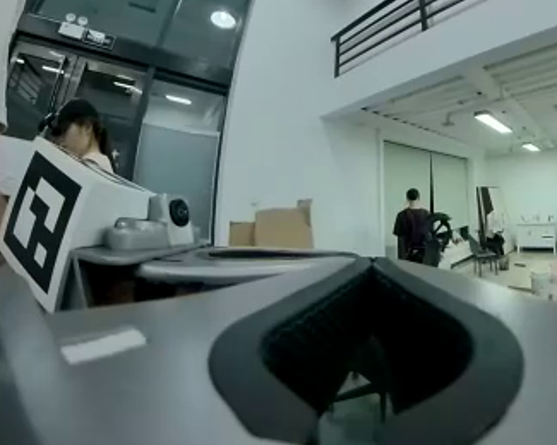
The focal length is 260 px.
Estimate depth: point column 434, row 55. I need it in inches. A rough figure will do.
65 inches
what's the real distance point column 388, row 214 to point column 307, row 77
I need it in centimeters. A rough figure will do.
268 centimeters
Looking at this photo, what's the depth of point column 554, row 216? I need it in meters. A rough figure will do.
4.20 meters
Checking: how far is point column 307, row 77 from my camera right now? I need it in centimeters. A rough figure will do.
328 centimeters
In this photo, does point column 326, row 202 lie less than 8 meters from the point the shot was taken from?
Yep
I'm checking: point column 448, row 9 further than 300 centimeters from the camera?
Nope
